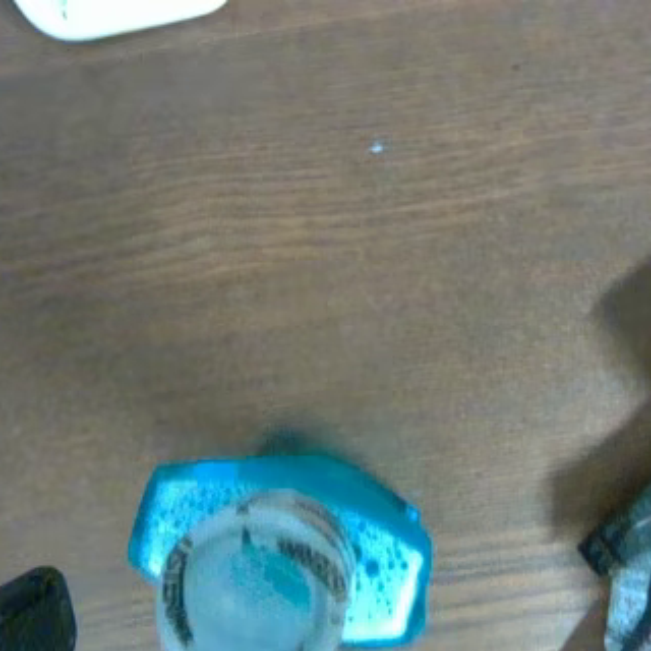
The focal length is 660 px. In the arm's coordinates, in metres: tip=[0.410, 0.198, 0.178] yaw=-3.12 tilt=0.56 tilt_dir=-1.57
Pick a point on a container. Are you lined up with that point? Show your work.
Container: at (275, 574)
Spot straight below the gripper: (383, 553)
Error right in the image: about -0.017 m
Error up in the image: about 0.002 m
Image right, in the arm's axes = (cos(yaw), sin(yaw)) = (cos(-3.12), sin(-3.12)) = (-1.000, -0.022)
Image up, in the arm's axes = (-sin(yaw), cos(yaw)) = (0.022, -1.000)
Move = error right * image right + error up * image up = -0.017 * (-1.000, -0.022) + 0.002 * (0.022, -1.000) = (0.017, -0.002) m
New position = tip + move = (0.410, 0.198) + (0.017, -0.002) = (0.427, 0.196) m
Distance to move = sqrt(0.017^2 + (-0.002)^2) = 0.017 m
Lined up (within 0.02 m)? 0.017 < 0.02, so yes
